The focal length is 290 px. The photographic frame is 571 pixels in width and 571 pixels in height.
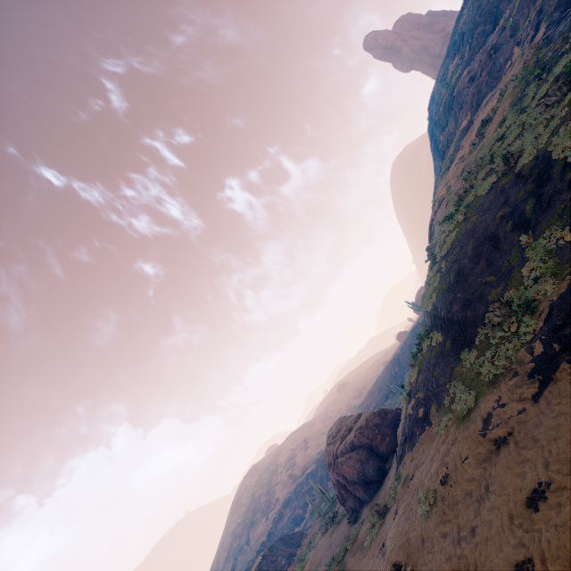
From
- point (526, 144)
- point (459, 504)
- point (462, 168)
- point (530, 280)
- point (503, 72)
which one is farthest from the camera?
point (503, 72)

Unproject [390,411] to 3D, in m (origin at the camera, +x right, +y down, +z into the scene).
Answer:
(7.54, 9.09, 20.55)

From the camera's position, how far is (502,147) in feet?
52.0

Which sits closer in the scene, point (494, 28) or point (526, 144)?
point (526, 144)

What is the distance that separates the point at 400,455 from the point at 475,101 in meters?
35.3

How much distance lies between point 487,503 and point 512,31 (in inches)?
1549

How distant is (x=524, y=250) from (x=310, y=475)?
6495 centimetres

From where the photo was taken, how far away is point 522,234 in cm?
1093

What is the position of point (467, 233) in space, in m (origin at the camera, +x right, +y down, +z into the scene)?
(9.46, -2.72, 14.88)

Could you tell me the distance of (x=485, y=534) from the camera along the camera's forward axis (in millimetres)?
6734

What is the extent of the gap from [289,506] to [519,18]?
8030cm

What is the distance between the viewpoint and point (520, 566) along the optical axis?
5418mm

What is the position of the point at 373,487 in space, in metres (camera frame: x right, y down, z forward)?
(6.09, 14.01, 19.80)

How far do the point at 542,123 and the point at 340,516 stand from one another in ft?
105

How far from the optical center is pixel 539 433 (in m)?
7.19

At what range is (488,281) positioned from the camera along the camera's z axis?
12.4 m

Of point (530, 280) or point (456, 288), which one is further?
point (456, 288)

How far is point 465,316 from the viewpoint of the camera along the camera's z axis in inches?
515

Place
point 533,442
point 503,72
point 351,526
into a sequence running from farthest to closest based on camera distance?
point 503,72 → point 351,526 → point 533,442

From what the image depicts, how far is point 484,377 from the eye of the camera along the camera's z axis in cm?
1024

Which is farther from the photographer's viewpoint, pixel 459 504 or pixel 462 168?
pixel 462 168

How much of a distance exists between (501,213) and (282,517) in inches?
2683

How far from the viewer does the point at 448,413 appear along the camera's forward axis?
12.1m
